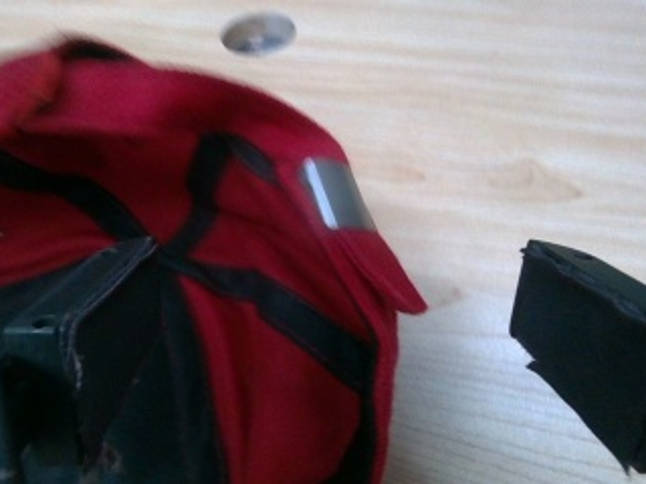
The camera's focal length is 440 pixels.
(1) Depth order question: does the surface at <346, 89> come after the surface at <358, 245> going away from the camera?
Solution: Yes.
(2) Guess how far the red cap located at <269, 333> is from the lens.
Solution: 16.2 cm.
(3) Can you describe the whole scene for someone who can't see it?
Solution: A red cap with black bands across its inside takes up the left side of the view, resting on light wood with a visible grain. A round metallic piece sits on the wood near the top, and two dark, worn gripper fingers reach in from the left and right. The picture is slightly blurry.
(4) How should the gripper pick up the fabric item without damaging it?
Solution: Pinch a fold of its cloth edge gently, keeping clear of the shiny metal piece so it doesn't snag.
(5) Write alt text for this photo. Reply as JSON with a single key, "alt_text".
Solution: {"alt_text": "A red cap with black trim and a silver metal clasp lies on a pale wooden surface, between dark gripper fingers."}
